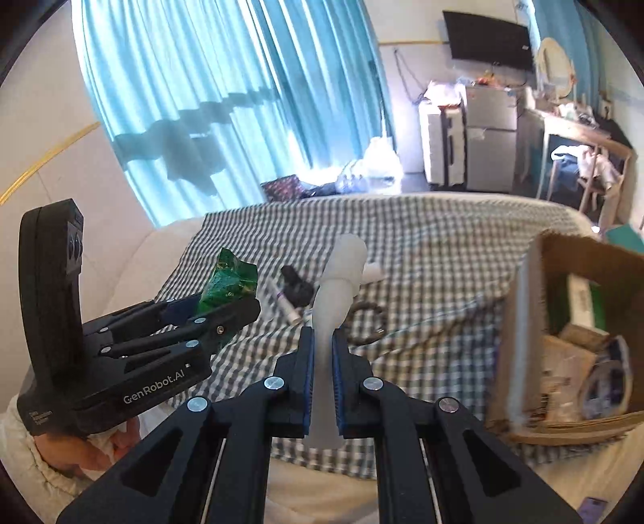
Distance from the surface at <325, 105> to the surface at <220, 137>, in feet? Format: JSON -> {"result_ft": 3}
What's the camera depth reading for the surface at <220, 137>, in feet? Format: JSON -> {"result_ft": 4}
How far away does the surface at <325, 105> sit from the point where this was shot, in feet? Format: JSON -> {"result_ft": 6}
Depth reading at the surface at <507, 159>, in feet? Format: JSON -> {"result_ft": 4}
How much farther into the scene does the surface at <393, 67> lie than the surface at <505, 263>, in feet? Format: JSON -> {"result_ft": 3}
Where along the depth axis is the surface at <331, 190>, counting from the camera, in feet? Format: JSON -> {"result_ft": 6}
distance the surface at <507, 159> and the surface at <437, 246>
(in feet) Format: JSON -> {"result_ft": 5}
